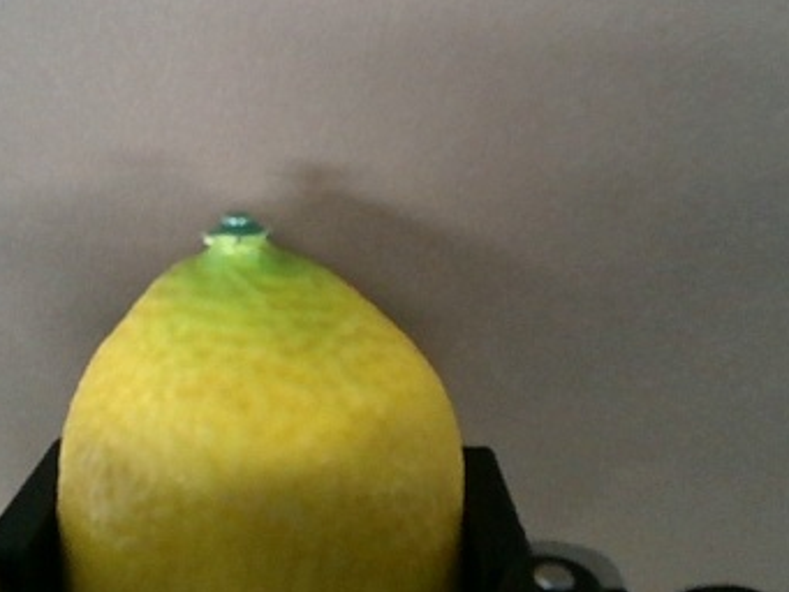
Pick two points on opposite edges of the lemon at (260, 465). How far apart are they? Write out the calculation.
Real size ≈ 5.9 cm
Edges: (61, 465), (461, 465)
Size in pixels = 461 - 61 = 400 px
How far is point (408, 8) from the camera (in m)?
0.137
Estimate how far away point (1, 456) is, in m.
0.180
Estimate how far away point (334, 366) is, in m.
0.126
